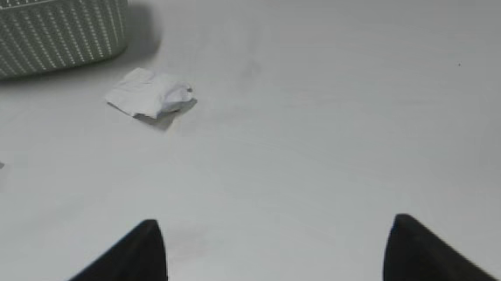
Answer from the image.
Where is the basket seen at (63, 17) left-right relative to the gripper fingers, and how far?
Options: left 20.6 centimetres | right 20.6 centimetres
left 20.6 centimetres
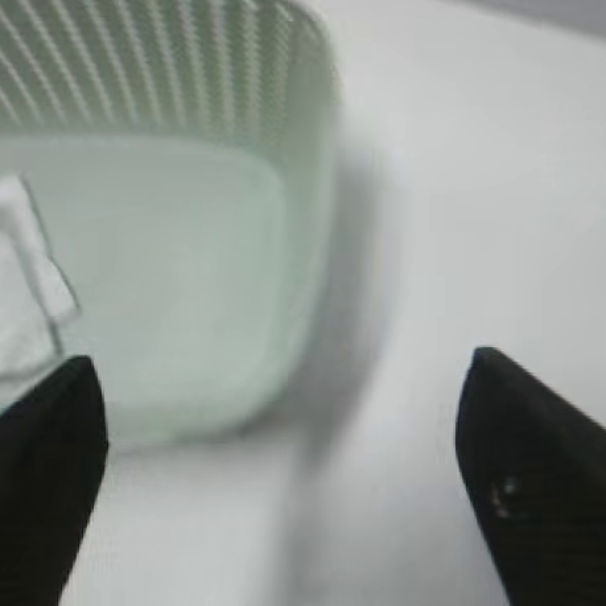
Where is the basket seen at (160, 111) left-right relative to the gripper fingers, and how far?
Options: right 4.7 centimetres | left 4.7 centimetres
left 4.7 centimetres
